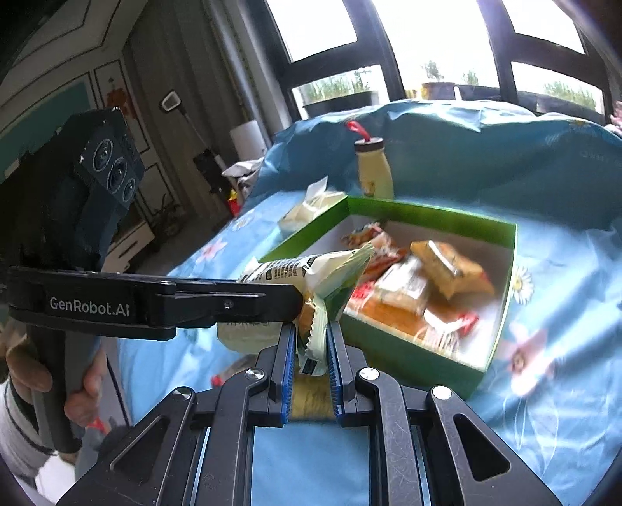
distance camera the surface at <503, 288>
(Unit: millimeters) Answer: 220 millimetres
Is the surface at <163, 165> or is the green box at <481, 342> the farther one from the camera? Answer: the surface at <163, 165>
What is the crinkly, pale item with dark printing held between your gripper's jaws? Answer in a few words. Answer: A packaged snack
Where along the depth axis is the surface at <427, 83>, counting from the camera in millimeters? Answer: 833 millimetres
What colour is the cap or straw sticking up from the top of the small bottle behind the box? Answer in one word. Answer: Red
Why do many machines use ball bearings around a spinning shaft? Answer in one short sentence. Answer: Ball bearings reduce friction so the shaft can turn smoothly.
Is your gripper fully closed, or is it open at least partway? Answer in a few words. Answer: Partly open, around a package
